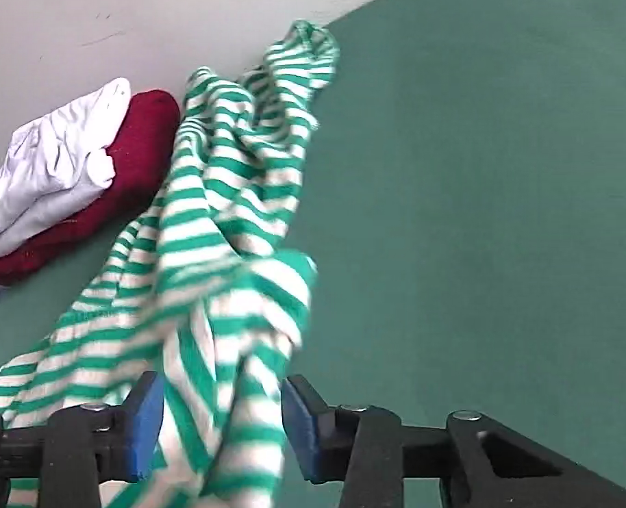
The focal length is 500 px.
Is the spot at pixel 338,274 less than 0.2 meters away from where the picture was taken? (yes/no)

no

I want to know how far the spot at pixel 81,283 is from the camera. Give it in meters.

0.419 meters or so.

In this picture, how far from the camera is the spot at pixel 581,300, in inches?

Approximately 6.4 inches.

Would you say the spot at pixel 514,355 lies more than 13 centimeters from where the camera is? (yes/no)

yes

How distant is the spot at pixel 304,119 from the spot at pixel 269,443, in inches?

I get 8.5 inches.

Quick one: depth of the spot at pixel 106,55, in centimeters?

Roughly 50.2 centimeters from the viewpoint.

